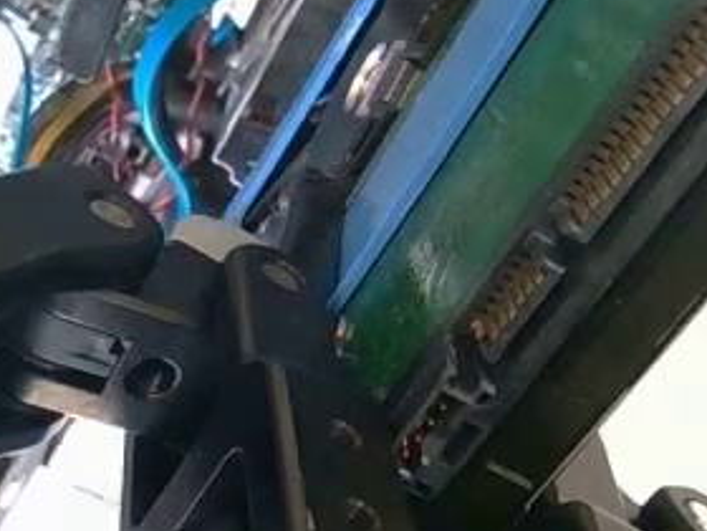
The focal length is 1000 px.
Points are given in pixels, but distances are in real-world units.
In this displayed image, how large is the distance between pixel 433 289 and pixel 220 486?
0.04 metres

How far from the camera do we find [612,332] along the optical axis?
10.4 centimetres

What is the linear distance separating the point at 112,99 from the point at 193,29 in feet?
0.12

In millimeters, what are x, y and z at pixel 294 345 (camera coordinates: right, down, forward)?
(-6, 8, 105)

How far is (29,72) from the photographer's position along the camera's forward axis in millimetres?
364

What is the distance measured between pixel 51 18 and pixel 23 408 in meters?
0.28

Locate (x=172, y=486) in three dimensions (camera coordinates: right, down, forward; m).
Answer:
(-0.019, 0.024, 0.106)

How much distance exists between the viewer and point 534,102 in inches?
4.61

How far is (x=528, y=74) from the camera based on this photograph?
12.1 centimetres

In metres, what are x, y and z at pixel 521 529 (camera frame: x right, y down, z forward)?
(0.019, 0.030, 0.114)

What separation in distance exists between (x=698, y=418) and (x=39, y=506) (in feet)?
1.02

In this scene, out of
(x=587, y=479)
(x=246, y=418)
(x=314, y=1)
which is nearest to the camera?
(x=246, y=418)

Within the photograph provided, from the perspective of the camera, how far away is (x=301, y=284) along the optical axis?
0.12 metres

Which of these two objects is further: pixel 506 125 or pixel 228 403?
pixel 506 125

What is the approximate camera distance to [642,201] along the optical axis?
0.327ft

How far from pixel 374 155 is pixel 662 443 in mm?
363

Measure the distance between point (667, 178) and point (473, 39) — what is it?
0.05 meters

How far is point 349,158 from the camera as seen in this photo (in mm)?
165

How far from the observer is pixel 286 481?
84mm

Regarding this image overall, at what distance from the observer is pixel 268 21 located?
27.9 centimetres

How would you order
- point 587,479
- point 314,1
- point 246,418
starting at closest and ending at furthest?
point 246,418, point 587,479, point 314,1

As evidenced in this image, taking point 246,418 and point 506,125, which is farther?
point 506,125

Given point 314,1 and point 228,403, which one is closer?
point 228,403
